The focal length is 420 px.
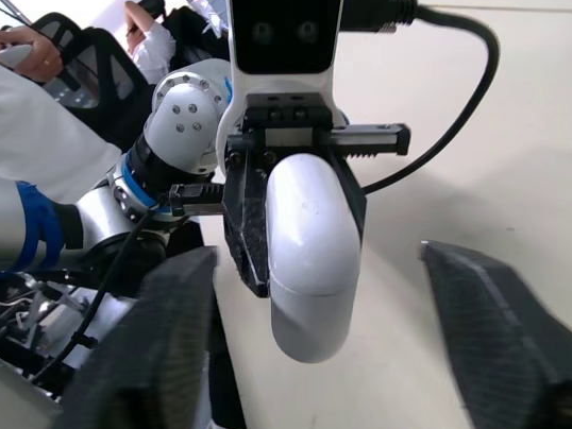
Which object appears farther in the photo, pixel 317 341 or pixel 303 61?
pixel 303 61

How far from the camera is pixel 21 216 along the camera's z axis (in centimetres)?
28.6

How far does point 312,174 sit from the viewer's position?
0.105 meters

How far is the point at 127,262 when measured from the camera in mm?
318

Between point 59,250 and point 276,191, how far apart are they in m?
0.257

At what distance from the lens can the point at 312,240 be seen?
0.087m

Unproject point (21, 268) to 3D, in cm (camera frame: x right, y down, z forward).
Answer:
(-18.9, 3.8, 29.5)

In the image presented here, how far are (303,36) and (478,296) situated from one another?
0.397 feet

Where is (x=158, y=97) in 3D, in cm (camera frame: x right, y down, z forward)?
(-9.2, -8.6, 30.2)

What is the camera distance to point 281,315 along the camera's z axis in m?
0.095

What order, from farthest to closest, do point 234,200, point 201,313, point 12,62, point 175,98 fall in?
point 12,62, point 175,98, point 234,200, point 201,313

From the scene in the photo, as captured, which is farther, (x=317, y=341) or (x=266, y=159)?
(x=266, y=159)

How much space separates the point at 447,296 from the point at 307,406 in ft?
0.630

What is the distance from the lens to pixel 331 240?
0.288 ft

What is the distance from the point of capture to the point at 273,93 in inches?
7.23

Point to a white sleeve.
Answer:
(9, 131)

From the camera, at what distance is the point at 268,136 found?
0.605 ft

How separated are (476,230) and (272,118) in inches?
6.19
